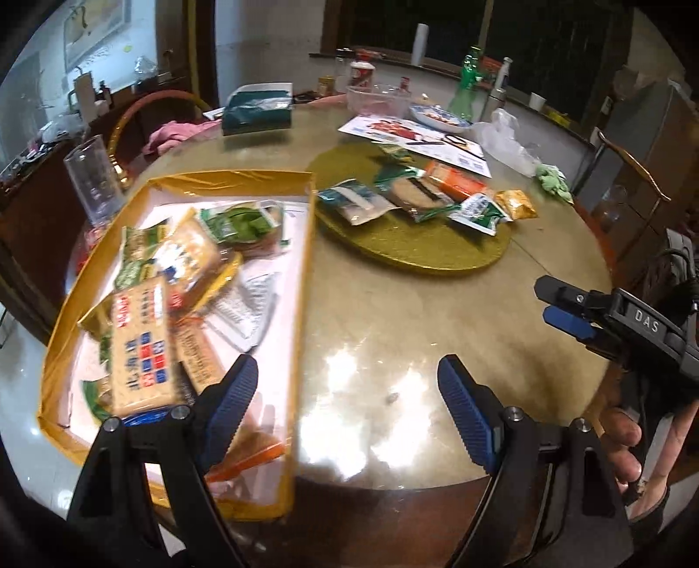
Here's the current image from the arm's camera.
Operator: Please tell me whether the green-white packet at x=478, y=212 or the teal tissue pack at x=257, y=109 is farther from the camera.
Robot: the teal tissue pack
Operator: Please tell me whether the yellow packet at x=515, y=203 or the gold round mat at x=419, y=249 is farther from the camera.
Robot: the yellow packet
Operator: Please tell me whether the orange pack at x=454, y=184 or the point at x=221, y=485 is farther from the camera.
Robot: the orange pack at x=454, y=184
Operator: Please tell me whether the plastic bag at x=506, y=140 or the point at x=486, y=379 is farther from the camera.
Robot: the plastic bag at x=506, y=140
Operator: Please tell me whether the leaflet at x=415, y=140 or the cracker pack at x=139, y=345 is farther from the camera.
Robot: the leaflet
